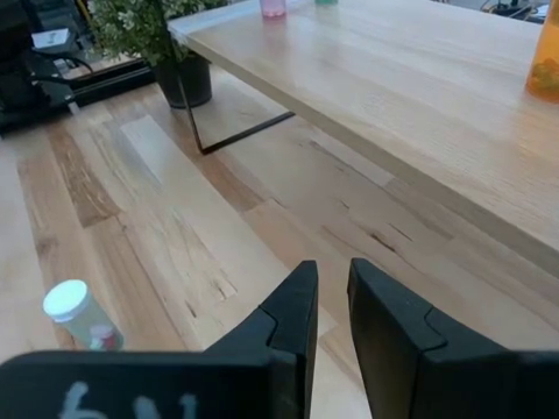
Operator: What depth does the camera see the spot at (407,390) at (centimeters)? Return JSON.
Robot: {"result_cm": 6.2}
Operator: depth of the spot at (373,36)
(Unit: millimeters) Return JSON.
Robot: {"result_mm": 280}
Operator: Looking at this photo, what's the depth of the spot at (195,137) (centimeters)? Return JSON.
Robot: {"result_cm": 49.4}
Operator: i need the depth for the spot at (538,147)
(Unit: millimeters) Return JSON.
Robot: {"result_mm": 162}
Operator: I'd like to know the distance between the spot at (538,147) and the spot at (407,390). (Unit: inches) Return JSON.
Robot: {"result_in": 5.9}
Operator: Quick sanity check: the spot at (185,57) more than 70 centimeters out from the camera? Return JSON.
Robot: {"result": false}
